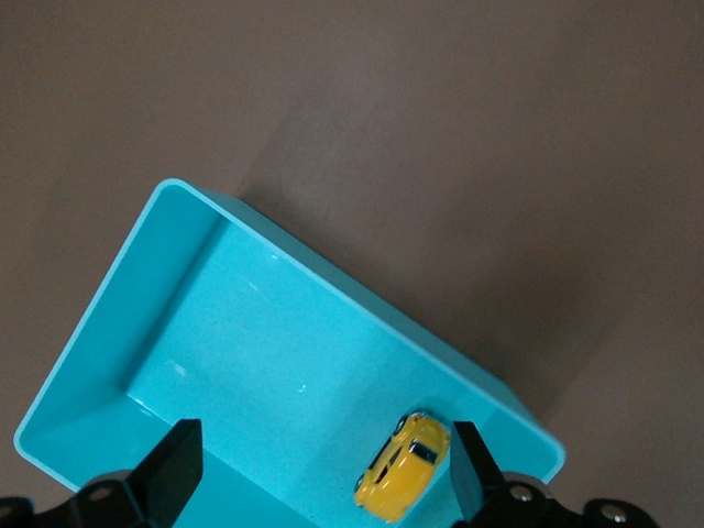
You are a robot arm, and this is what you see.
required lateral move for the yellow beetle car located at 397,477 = right
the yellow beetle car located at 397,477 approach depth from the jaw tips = 15.1 centimeters
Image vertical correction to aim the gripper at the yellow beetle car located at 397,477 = down
